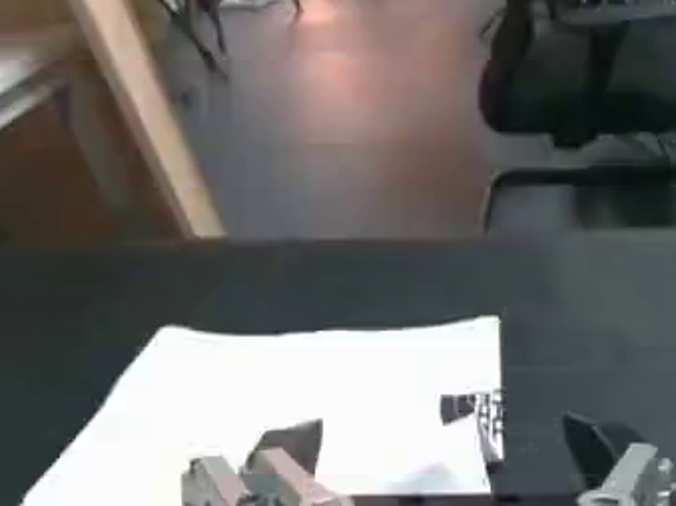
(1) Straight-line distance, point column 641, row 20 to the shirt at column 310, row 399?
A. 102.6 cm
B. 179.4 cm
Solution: A.
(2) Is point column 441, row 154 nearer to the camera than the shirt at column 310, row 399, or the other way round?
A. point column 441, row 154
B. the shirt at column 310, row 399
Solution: B.
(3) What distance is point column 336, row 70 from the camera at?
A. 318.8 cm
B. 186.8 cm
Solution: A.
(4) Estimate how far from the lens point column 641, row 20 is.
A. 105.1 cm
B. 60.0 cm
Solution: A.
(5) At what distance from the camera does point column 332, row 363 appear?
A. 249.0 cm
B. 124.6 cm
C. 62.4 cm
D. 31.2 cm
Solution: D.
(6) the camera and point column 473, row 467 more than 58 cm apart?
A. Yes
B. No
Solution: B.
